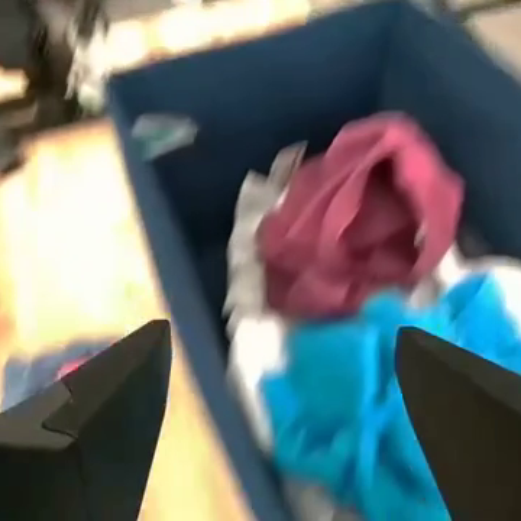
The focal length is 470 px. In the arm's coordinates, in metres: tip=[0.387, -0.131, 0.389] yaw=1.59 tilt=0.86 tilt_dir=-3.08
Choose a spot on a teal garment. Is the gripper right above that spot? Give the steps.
Teal garment: at (348, 446)
Spot straight below the gripper: (278, 454)
Gap right in the image: about 0.040 m
Gap up in the image: about 0.000 m
Image right, in the arm's axes = (cos(yaw), sin(yaw)) = (cos(1.59), sin(1.59)) = (-0.019, 1.000)
Image up, in the arm's axes = (-sin(yaw), cos(yaw)) = (-1.000, -0.019)
Move = gap right * image right + gap up * image up = 0.040 * (-0.019, 1.000) + 0.000 * (-1.000, -0.019) = (-0.001, 0.040) m
Target = tip + move = (0.387, -0.131) + (-0.001, 0.040) = (0.386, -0.091) m
Length of the move = sqrt((-0.001)^2 + 0.040^2) = 0.040 m
Lined up (within 0.02 m)? 0.040 >= 0.02, so no
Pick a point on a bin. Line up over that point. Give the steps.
Bin: at (271, 91)
Spot straight below the gripper: (278, 454)
Gap right in the image: about 0.003 m
Gap up in the image: about 0.283 m
Image right, in the arm's axes = (cos(yaw), sin(yaw)) = (cos(1.59), sin(1.59)) = (-0.019, 1.000)
Image up, in the arm's axes = (-sin(yaw), cos(yaw)) = (-1.000, -0.019)
Move = gap right * image right + gap up * image up = 0.003 * (-0.019, 1.000) + 0.283 * (-1.000, -0.019) = (-0.283, -0.002) m
Target = tip + move = (0.387, -0.131) + (-0.283, -0.002) = (0.104, -0.133) m
Length of the move = sqrt((-0.283)^2 + (-0.002)^2) = 0.283 m
Lined up to begin with (within 0.02 m)? 0.283 >= 0.02, so no
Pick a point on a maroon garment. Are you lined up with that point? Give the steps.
Maroon garment: at (358, 233)
Spot straight below the gripper: (278, 454)
Gap right in the image: about 0.061 m
Gap up in the image: about 0.141 m
Image right, in the arm's axes = (cos(yaw), sin(yaw)) = (cos(1.59), sin(1.59)) = (-0.019, 1.000)
Image up, in the arm's axes = (-sin(yaw), cos(yaw)) = (-1.000, -0.019)
Move = gap right * image right + gap up * image up = 0.061 * (-0.019, 1.000) + 0.141 * (-1.000, -0.019) = (-0.142, 0.058) m
Target = tip + move = (0.387, -0.131) + (-0.142, 0.058) = (0.245, -0.073) m
Length of the move = sqrt((-0.142)^2 + 0.058^2) = 0.153 m
Lined up (within 0.02 m)? 0.153 >= 0.02, so no
